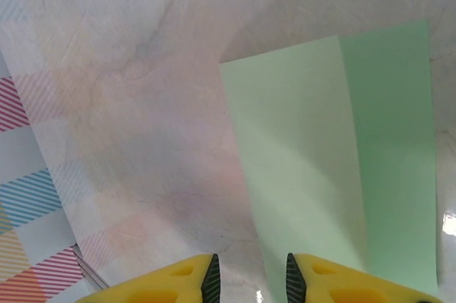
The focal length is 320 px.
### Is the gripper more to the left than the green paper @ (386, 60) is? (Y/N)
Y.

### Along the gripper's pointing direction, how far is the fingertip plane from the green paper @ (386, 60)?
Approx. 43 mm.

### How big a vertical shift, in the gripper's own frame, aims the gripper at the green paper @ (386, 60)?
You need 52 mm up.

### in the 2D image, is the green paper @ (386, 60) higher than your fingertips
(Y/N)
Y.

